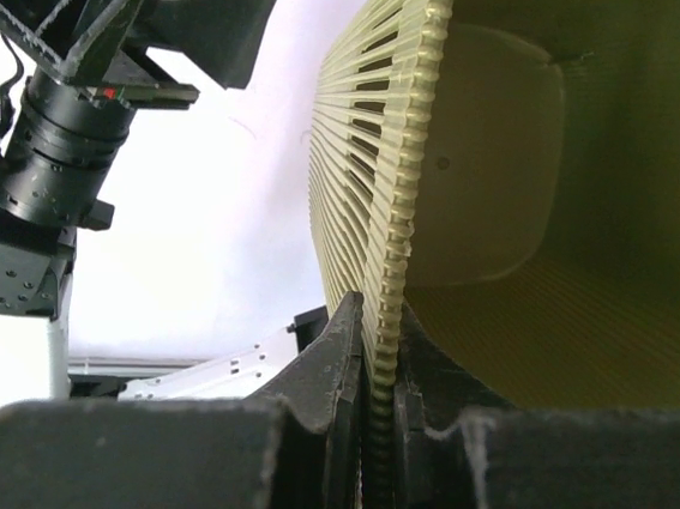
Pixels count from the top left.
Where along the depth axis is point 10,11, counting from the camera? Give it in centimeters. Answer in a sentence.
Point 10,11 sits about 24.3 cm away.

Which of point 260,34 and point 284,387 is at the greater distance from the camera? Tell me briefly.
Point 260,34.

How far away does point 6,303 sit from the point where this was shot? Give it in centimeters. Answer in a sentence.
Point 6,303 sits about 37.5 cm away.

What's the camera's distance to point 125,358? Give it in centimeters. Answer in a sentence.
It's about 83.5 cm away.

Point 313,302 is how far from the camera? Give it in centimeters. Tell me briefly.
Somewhere near 87.3 cm.

